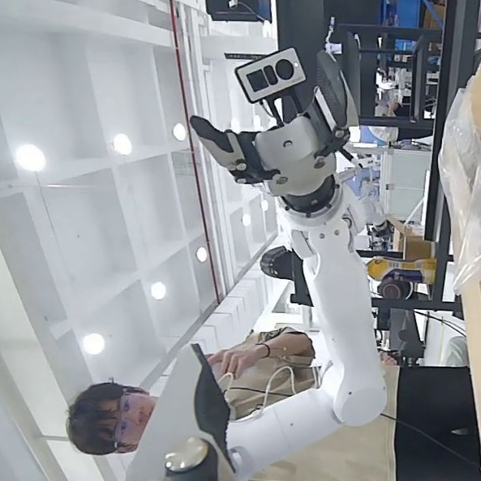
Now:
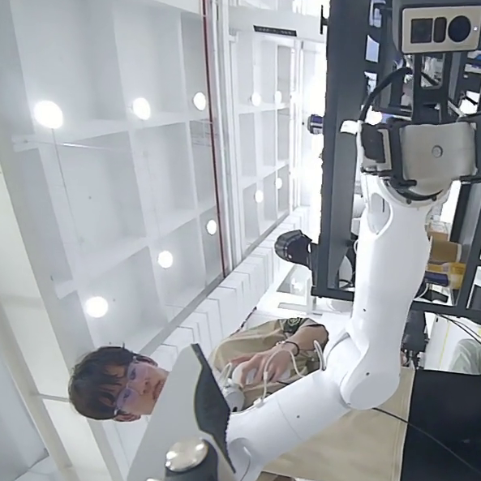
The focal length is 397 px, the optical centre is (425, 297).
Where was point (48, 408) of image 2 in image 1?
[52, 449]
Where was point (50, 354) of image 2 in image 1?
[51, 395]
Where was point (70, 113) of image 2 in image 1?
[52, 154]
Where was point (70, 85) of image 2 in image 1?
[50, 128]
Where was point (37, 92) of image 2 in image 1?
[18, 136]
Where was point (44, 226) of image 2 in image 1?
[34, 268]
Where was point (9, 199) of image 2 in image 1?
out of view
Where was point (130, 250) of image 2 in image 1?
[123, 284]
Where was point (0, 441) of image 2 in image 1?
out of view
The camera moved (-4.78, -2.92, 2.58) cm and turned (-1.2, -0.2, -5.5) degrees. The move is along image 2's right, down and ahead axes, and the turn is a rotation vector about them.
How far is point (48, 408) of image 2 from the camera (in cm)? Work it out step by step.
Match in image 1: (52, 449)
Lens distortion: too large to triangulate
Estimated depth ≈ 306.0 cm
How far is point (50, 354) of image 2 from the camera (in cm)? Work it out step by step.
Match in image 1: (51, 395)
Lens distortion: too large to triangulate
Estimated depth ≈ 300.7 cm
